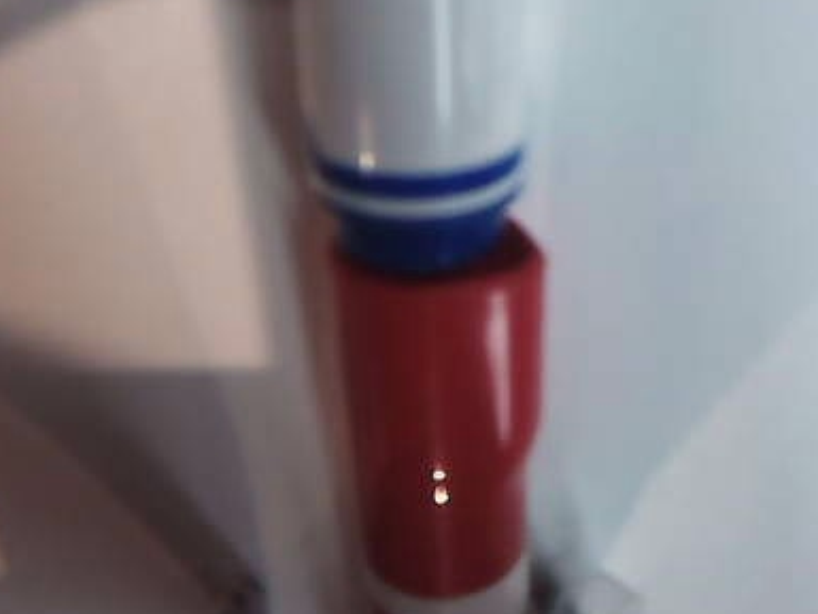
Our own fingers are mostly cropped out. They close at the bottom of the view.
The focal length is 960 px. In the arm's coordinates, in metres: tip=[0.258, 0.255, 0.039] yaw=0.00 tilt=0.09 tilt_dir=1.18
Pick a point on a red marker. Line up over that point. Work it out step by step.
Red marker: at (438, 434)
Spot straight below the gripper: (408, 591)
Offset right in the picture ≈ 0.004 m
Offset up in the picture ≈ 0.028 m
Picture right, in the arm's axes = (cos(yaw), sin(yaw)) = (cos(0.00), sin(0.00)) = (1.000, 0.000)
Picture up, in the arm's axes = (-sin(yaw), cos(yaw)) = (0.000, 1.000)
Move = offset right × picture right + offset up × picture up = 0.004 × (1.000, 0.000) + 0.028 × (0.000, 1.000) = (0.004, 0.028) m
Target = tip + move = (0.258, 0.255) + (0.004, 0.028) = (0.262, 0.283) m
Distance to move = √(0.004² + 0.028²) = 0.028 m
Lined up before the move (within 0.02 m)? 0.028 ≥ 0.02, so no
